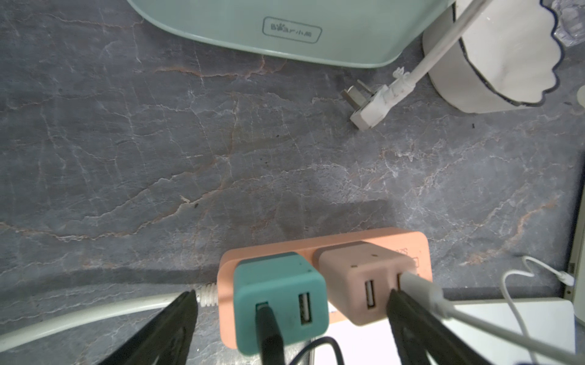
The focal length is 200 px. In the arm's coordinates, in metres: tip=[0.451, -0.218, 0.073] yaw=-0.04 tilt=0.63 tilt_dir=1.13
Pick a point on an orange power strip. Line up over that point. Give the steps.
Orange power strip: at (316, 246)
Spot straight below the gripper: (290, 300)
Error right in the image ≈ 0.028 m
Error up in the image ≈ 0.015 m
Image right, in the arm's axes = (cos(yaw), sin(yaw)) = (cos(-0.04), sin(-0.04)) = (0.999, -0.040)
Image up, in the arm's axes = (-sin(yaw), cos(yaw)) = (0.040, 0.999)
Move = error right × image right + error up × image up = 0.028 × (0.999, -0.040) + 0.015 × (0.040, 0.999) = (0.029, 0.014) m
New position = tip + move = (0.451, -0.218) + (0.029, 0.014) = (0.480, -0.204) m
Distance to move = √(0.029² + 0.014²) = 0.032 m
Lined up before moving (within 0.02 m)? 0.032 ≥ 0.02, so no
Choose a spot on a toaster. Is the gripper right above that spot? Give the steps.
Toaster: at (285, 31)
Spot straight below the gripper: (290, 300)
Error right in the image ≈ 0.004 m
Error up in the image ≈ 0.148 m
Image right, in the arm's axes = (cos(yaw), sin(yaw)) = (cos(-0.04), sin(-0.04)) = (0.999, -0.040)
Image up, in the arm's axes = (-sin(yaw), cos(yaw)) = (0.040, 0.999)
Move = error right × image right + error up × image up = 0.004 × (0.999, -0.040) + 0.148 × (0.040, 0.999) = (0.010, 0.148) m
New position = tip + move = (0.451, -0.218) + (0.010, 0.148) = (0.461, -0.070) m
Distance to move = √(0.010² + 0.148²) = 0.148 m
Lined up (within 0.02 m)? 0.148 ≥ 0.02, so no
